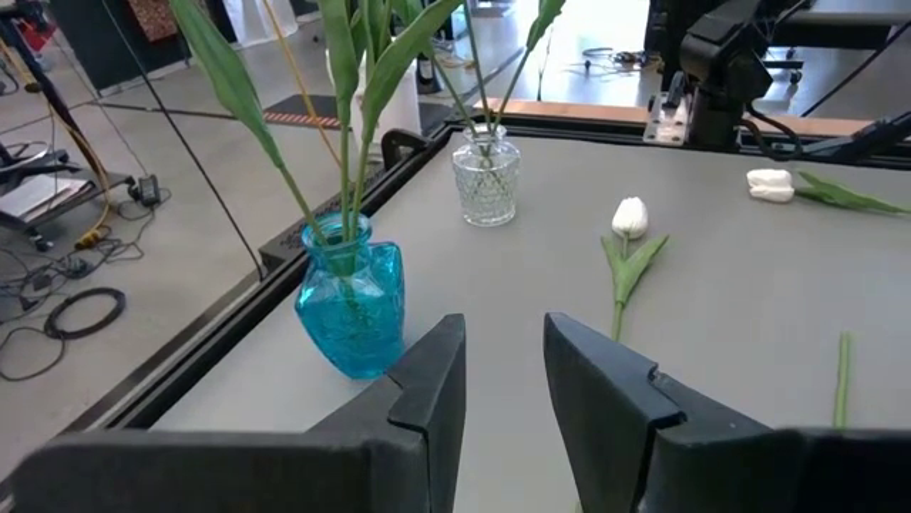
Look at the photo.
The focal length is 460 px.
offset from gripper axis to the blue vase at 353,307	81 mm to the left / 77 mm down.
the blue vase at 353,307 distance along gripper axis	179 mm.
